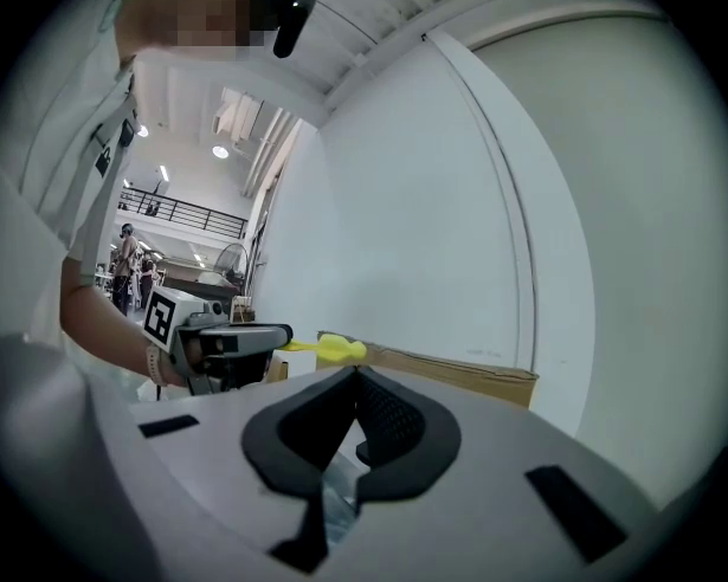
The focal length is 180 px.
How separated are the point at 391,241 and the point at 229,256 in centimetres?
682.1

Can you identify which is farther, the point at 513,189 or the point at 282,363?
the point at 282,363

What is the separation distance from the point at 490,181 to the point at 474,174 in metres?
0.048

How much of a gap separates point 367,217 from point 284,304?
740 mm

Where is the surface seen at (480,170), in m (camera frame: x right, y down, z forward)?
(0.274, -0.278, 0.324)

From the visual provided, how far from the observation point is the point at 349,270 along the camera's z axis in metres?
0.605

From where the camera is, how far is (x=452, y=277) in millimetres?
353

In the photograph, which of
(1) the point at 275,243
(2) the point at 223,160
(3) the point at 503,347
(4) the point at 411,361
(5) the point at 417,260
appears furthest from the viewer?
(2) the point at 223,160

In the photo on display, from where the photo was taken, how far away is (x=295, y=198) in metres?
1.295

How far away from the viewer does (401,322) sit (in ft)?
1.391

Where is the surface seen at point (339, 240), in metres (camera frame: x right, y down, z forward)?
(-0.100, -0.202, 0.692)

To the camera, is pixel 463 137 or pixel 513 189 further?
pixel 463 137

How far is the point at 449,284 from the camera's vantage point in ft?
1.169

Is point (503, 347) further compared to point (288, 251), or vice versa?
point (288, 251)

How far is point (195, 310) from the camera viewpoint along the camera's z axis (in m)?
0.178

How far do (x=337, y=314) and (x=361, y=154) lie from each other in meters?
0.717

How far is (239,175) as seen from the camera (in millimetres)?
4862

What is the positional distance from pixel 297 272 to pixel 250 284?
165.4 cm

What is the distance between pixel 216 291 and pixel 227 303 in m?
0.111

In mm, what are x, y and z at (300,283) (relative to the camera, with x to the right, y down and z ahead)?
(-334, -39, 895)

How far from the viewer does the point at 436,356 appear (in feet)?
1.151

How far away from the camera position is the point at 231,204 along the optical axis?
4.948 meters

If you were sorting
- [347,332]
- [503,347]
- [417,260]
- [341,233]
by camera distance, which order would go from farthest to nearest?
[341,233] > [347,332] > [417,260] > [503,347]
